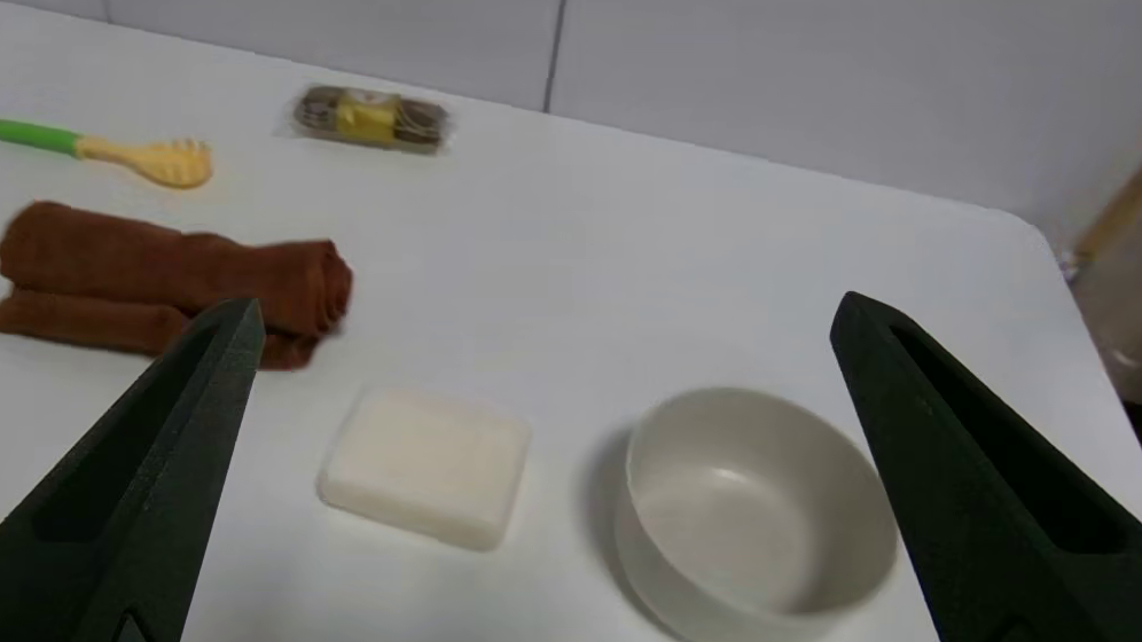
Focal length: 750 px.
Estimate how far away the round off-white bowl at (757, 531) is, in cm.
34.3
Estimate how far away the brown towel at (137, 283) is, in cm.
39.6
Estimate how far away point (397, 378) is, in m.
0.415
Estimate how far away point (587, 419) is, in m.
0.408
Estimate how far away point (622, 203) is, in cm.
56.0
